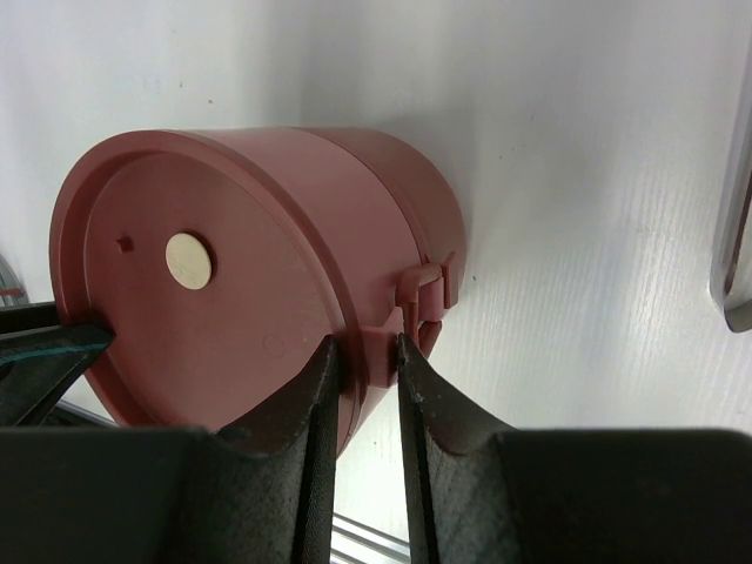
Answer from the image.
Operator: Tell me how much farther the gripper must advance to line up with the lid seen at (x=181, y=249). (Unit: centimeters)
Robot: 3.5
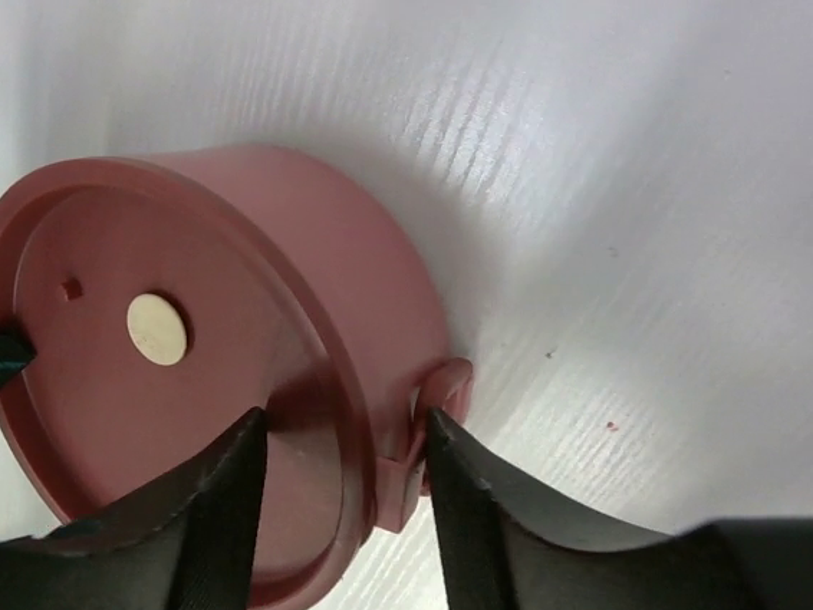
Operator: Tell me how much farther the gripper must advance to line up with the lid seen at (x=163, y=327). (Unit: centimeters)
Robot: 2.1
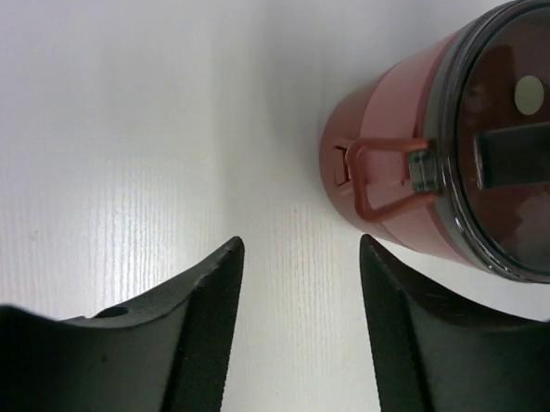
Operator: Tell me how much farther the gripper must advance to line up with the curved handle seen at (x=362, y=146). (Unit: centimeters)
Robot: 6.3
